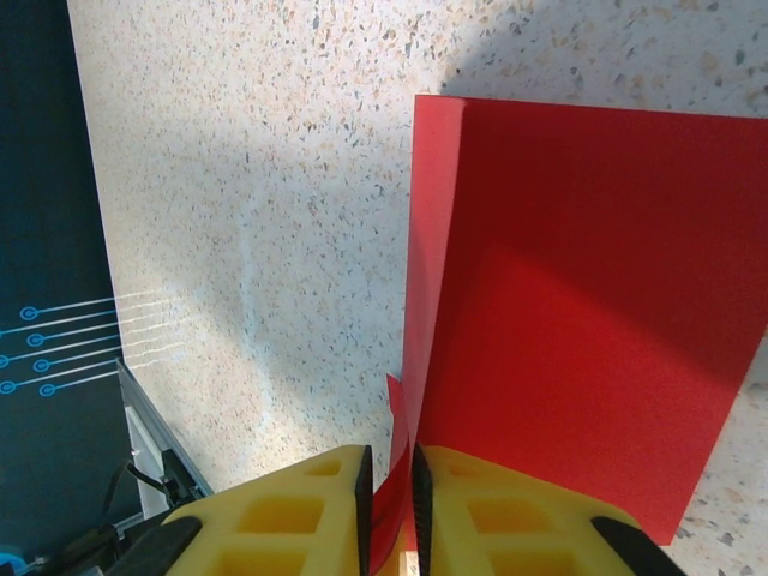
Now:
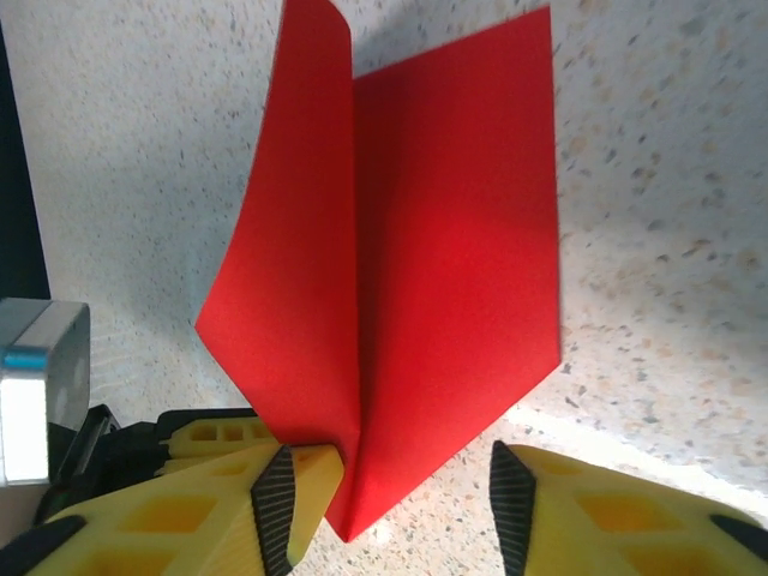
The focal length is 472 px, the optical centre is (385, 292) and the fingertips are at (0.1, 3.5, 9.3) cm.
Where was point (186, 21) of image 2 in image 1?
[260, 8]
